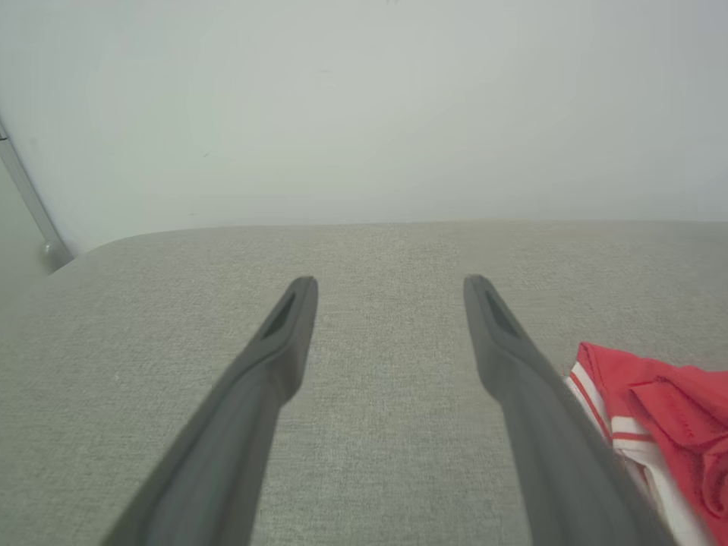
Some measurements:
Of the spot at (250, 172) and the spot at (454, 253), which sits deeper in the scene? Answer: The spot at (250, 172).
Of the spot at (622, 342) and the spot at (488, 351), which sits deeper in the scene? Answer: The spot at (622, 342).
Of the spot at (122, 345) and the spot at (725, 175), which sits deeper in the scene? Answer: The spot at (725, 175).
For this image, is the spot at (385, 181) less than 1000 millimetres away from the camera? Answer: Yes.
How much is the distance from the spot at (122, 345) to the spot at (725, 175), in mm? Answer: 896 millimetres.
